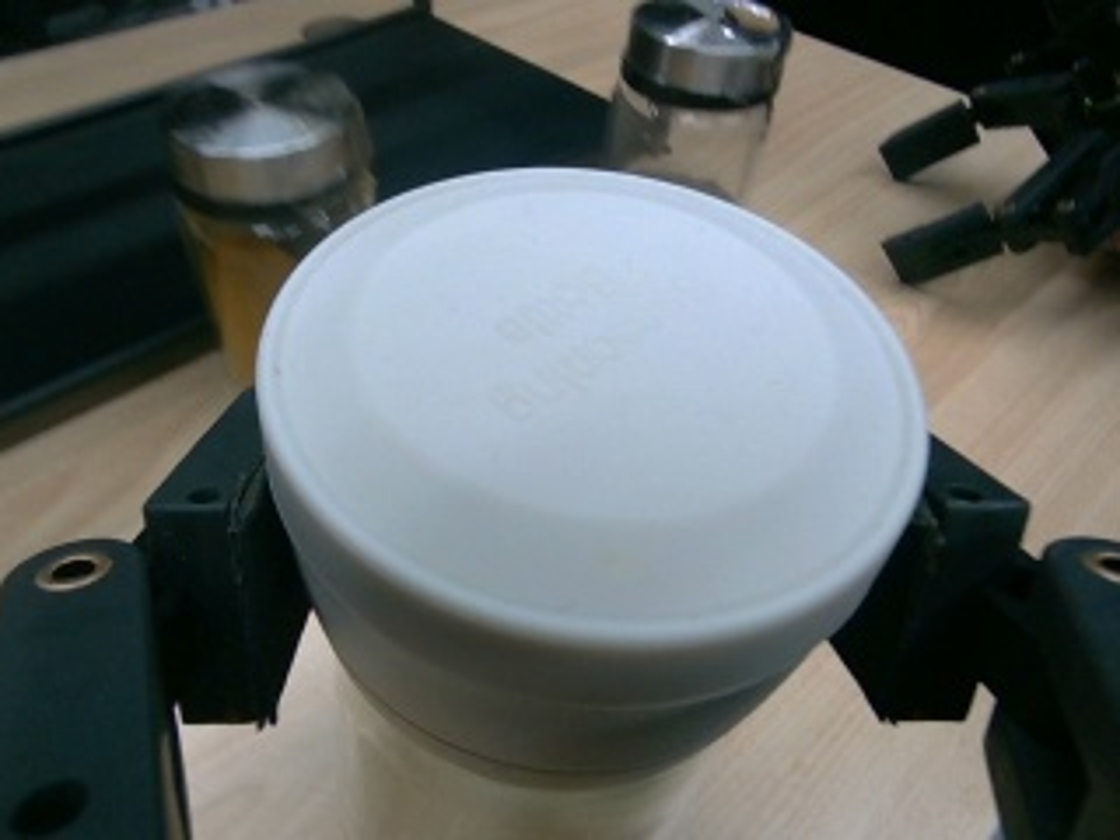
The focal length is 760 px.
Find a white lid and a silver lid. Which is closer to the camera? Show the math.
White lid: at (589, 404), depth ≈ 6.9 cm
Silver lid: at (708, 43), depth ≈ 24.1 cm
Depths: 6.9 < 24.1
Closer to the camera: white lid
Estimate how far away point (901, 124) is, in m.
0.436
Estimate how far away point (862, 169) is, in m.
0.400
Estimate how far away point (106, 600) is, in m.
0.066
